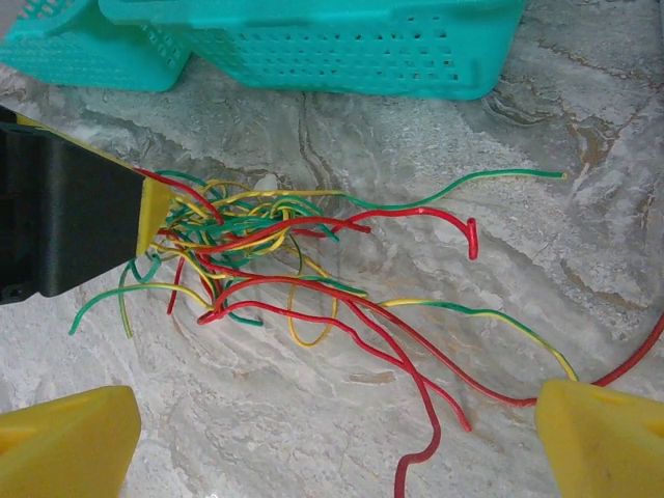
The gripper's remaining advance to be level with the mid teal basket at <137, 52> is 27 centimeters.
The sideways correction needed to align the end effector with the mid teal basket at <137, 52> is 15 centimeters to the left.
